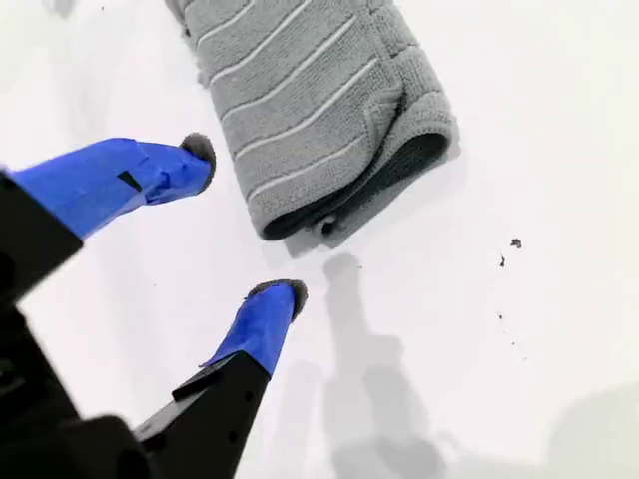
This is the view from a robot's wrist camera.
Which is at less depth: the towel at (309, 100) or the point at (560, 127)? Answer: the point at (560, 127)
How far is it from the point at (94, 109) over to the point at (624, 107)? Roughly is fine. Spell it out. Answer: twelve inches
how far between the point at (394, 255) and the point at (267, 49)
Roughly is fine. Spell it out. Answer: four inches
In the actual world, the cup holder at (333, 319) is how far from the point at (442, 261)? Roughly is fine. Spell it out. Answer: cup holder not visible
